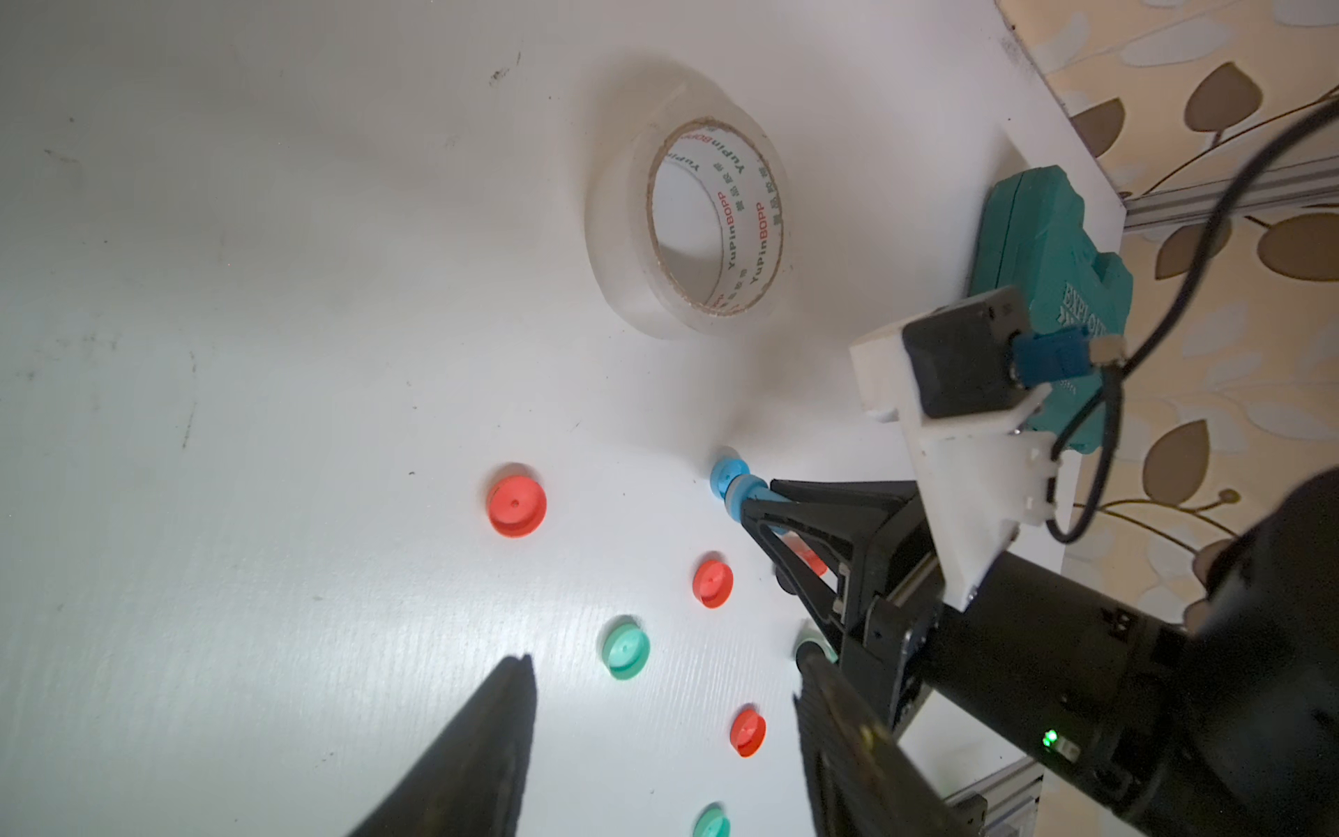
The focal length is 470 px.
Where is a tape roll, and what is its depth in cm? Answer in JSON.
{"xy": [685, 219], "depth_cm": 25.6}
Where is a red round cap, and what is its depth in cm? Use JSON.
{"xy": [518, 503], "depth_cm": 21.8}
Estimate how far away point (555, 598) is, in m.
0.235
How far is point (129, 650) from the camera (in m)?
0.155
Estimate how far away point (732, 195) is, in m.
0.251
